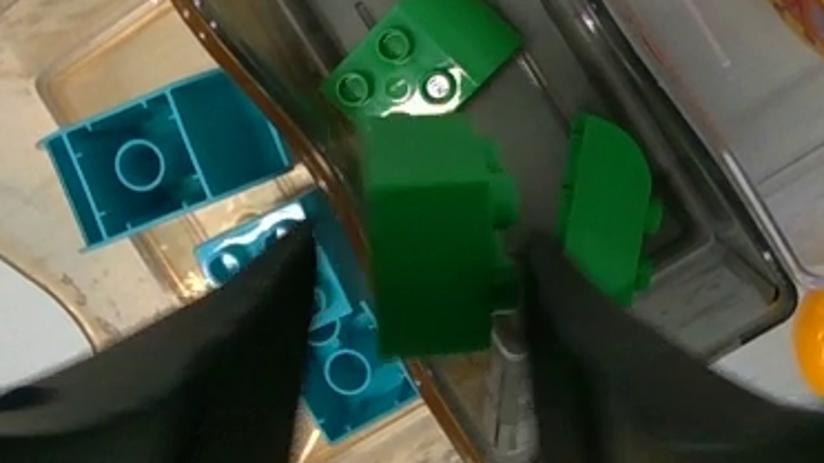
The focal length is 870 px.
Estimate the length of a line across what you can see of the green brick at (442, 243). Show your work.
True size ≈ 4.2 cm
Opposite edges: (430, 118), (454, 354)
Size in the image = √((454 - 430)² + (354 - 118)²) = 237 px
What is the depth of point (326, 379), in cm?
24.0
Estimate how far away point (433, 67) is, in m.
0.232
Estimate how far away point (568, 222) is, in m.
0.221
